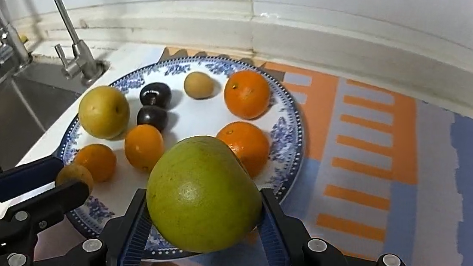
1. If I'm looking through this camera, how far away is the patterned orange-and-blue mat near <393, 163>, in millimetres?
172 millimetres
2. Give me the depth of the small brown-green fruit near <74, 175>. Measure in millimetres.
154 millimetres
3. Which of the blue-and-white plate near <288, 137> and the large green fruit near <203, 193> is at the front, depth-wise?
the large green fruit
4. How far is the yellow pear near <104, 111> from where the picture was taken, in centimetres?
21.5 centimetres
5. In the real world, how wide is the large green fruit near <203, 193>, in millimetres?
44 millimetres
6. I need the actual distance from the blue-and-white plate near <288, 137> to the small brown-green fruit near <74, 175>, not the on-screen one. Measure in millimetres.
156 millimetres
